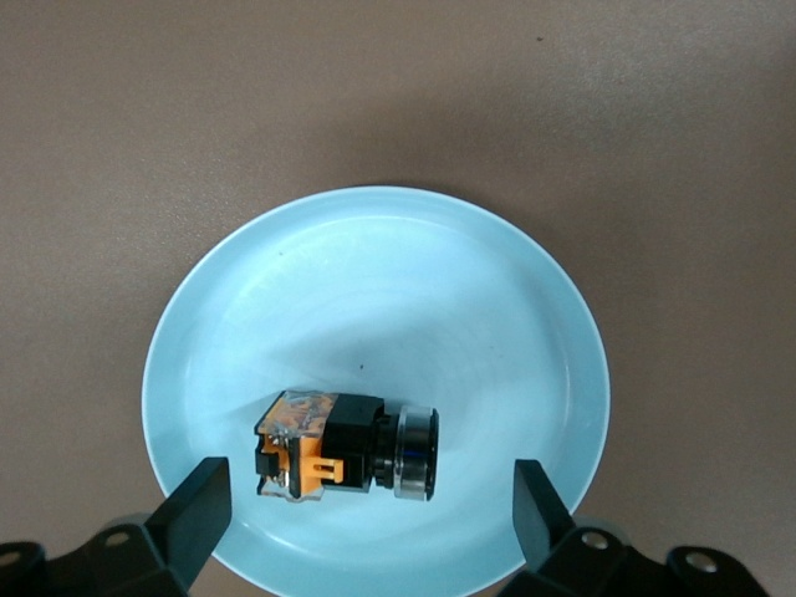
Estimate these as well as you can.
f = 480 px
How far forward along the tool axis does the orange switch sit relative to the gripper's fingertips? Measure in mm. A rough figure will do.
9 mm

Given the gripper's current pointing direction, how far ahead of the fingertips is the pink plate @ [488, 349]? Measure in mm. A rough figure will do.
I can't spot any pink plate.

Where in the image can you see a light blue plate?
[373, 286]

